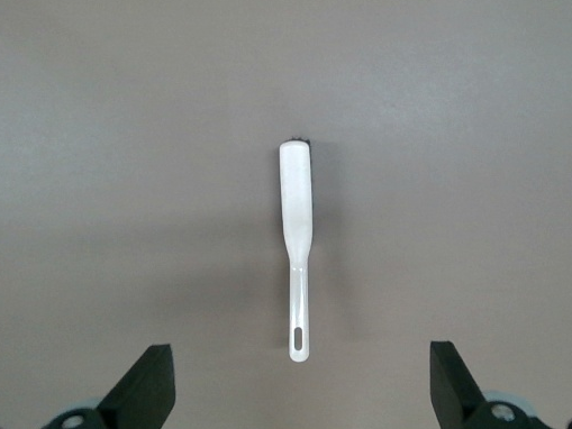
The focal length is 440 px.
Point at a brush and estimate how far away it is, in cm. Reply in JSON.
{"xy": [297, 198], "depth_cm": 56.5}
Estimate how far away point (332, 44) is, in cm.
57.9
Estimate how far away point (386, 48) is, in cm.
57.8
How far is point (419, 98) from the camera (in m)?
0.584
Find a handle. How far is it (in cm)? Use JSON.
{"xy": [299, 335], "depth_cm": 56.3}
